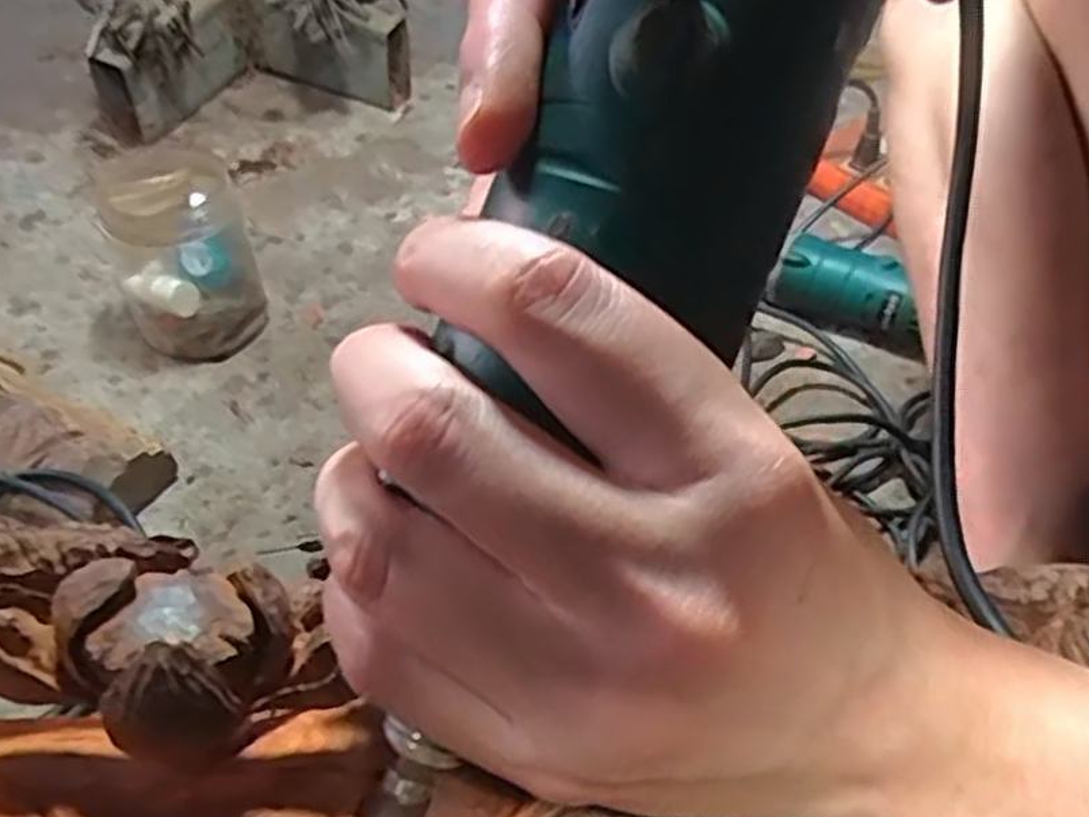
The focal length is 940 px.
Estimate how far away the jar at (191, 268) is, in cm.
68.9
